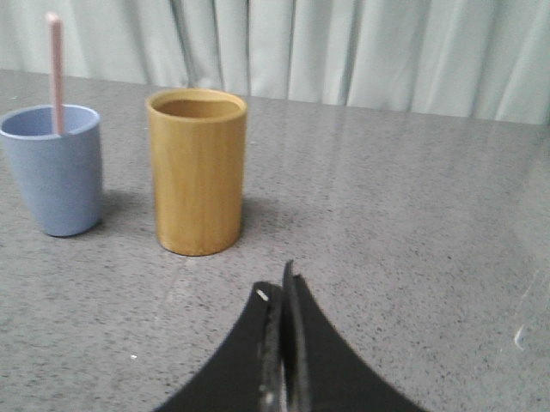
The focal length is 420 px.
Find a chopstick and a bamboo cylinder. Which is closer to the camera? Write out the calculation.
Chopstick: at (56, 70), depth ~ 28.9 cm
Bamboo cylinder: at (198, 172), depth ~ 33.7 cm
Comparison: 28.9 < 33.7
Answer: chopstick
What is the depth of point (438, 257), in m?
0.40
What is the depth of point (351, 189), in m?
0.50
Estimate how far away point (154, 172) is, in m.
0.35
